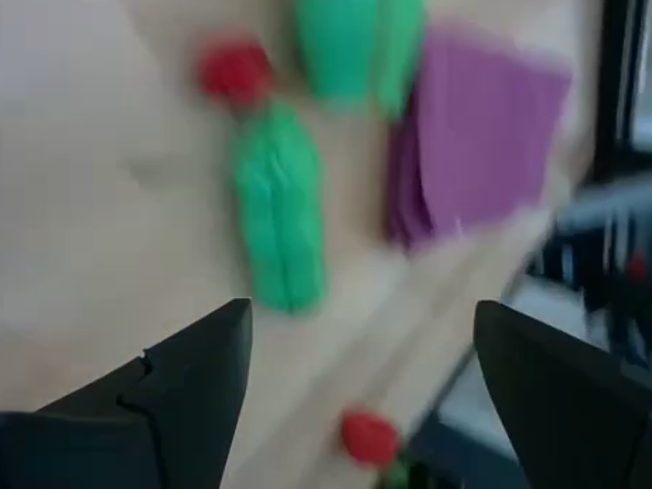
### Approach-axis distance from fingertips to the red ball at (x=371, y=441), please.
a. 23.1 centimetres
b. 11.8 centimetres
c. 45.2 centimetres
b. 11.8 centimetres

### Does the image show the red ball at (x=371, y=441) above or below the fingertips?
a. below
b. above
a. below

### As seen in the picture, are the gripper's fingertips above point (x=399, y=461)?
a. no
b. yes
b. yes

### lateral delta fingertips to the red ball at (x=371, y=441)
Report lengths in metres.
right 0.018 metres

